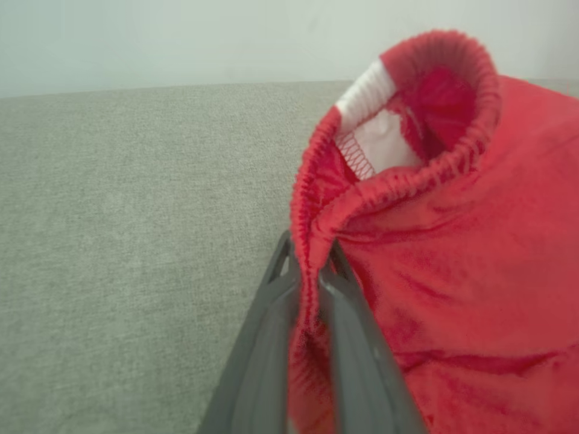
Query: please estimate depth for pixel 298,64
Result: 46 centimeters.
Query: Depth of pixel 226,300 from the viewer?
Result: 13 centimeters.
Query: How far do you reckon pixel 190,349 is from pixel 298,64?
Result: 45 centimeters.
Query: Which one is farther, camera-wise: pixel 55,44 or pixel 190,349?
Result: Pixel 55,44.
Query: Distance of pixel 210,316 from the lens?
Result: 13 centimeters.
Query: For this image, determine the depth of pixel 368,38.
Result: 45 centimeters.
Query: What's the depth of pixel 23,397 in this frame?
Result: 10 centimeters.
